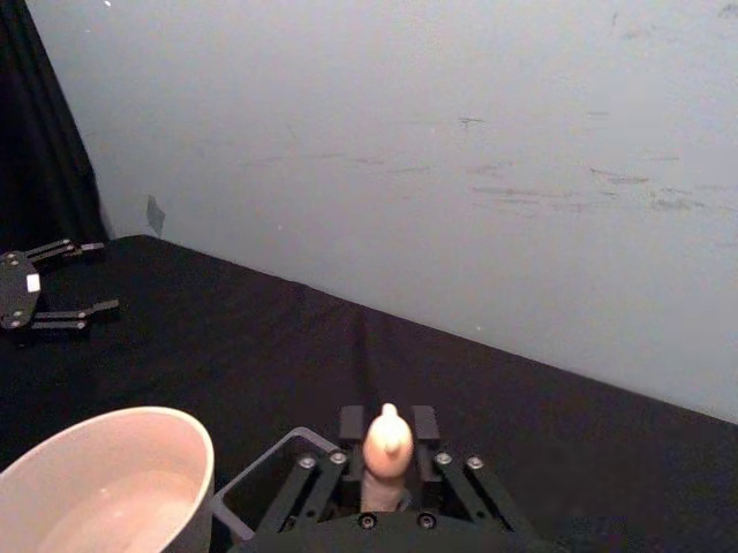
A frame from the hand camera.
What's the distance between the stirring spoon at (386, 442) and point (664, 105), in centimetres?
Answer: 29.9 cm
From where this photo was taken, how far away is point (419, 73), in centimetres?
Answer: 39.6 cm
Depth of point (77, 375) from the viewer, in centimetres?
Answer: 46.1 cm
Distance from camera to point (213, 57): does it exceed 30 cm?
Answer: yes
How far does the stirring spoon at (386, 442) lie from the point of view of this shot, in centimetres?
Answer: 14.1 cm
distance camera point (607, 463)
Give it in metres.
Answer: 0.319 m
